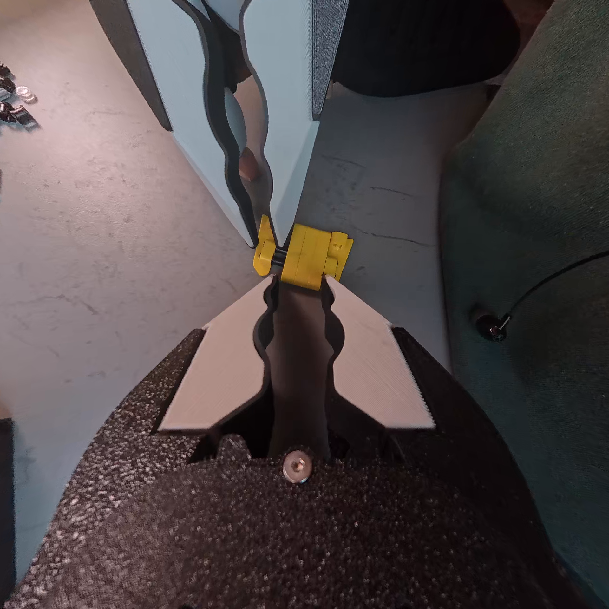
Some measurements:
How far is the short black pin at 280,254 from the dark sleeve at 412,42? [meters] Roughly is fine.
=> 0.20 m
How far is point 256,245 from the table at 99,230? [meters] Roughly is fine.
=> 0.09 m
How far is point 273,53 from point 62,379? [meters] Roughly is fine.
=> 0.17 m
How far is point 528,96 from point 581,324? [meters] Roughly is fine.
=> 0.14 m
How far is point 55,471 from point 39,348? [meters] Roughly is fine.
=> 0.06 m
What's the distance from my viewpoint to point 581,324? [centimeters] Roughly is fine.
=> 12 cm
